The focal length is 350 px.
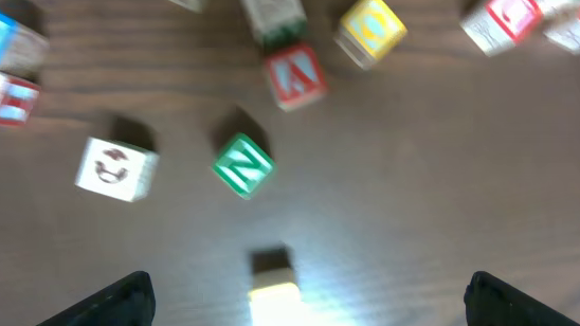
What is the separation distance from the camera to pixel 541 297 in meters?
0.263

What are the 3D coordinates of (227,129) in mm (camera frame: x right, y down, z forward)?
(-43, -23, 242)

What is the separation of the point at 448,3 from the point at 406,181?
5.34 inches

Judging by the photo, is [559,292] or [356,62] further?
[559,292]

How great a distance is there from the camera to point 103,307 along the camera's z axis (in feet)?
0.254

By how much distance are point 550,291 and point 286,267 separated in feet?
0.711

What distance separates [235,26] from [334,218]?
15.2 centimetres

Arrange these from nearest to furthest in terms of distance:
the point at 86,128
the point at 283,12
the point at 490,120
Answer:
the point at 283,12, the point at 86,128, the point at 490,120

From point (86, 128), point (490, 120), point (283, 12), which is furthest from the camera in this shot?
point (490, 120)

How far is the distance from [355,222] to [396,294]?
6.5 cm

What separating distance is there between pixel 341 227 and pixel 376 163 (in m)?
0.053

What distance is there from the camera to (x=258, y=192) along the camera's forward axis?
0.244 meters

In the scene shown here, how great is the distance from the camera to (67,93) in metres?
0.233

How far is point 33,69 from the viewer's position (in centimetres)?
23.1

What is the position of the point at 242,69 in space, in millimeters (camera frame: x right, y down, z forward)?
(-32, -65, 241)

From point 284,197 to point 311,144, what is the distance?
0.043 meters

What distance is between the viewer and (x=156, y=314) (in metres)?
0.241

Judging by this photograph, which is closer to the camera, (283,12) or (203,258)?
(283,12)

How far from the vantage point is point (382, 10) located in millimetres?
216

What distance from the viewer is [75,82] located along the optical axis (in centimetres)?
23.4

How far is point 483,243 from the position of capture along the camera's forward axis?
0.848ft

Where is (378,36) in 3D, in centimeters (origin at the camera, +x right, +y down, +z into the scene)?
(5.6, -8.0, 21.7)

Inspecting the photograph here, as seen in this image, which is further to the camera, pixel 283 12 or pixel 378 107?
pixel 378 107
